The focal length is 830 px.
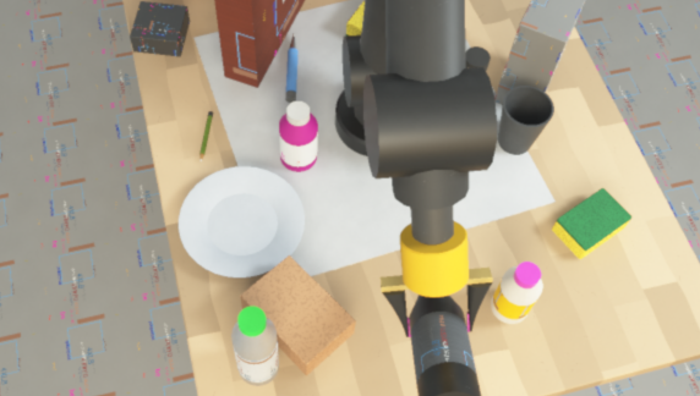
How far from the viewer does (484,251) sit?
110.9 centimetres

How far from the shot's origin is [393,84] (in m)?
0.707

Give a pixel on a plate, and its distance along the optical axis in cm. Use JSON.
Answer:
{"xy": [241, 221], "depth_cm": 110.5}

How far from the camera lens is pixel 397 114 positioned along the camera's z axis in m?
0.696

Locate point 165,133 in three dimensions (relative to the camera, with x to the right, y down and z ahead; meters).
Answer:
(-0.263, -0.092, 1.176)

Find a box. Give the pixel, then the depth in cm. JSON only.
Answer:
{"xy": [159, 28], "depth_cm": 122.4}

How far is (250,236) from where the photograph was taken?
109.4 cm

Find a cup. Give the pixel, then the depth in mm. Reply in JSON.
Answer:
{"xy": [525, 111], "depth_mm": 1175}

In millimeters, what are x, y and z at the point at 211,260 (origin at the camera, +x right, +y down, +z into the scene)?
(-179, 81, 1065)

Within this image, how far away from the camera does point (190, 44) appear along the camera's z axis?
1.258m

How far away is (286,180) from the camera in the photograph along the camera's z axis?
114.5cm

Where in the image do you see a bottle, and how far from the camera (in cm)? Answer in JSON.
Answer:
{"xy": [297, 137], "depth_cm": 108.2}

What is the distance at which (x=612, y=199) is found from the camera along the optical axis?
1123 millimetres

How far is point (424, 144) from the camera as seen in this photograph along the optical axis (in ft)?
2.308

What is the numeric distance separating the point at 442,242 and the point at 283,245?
341 mm
